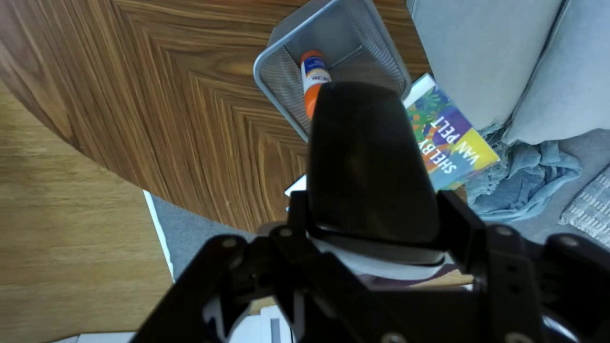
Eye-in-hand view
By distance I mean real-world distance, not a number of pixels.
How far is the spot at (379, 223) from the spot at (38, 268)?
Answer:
Straight line: 2105 mm.
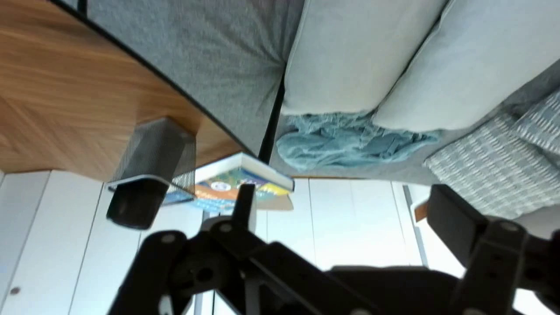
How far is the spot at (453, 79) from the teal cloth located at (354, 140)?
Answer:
Straight line: 497 mm.
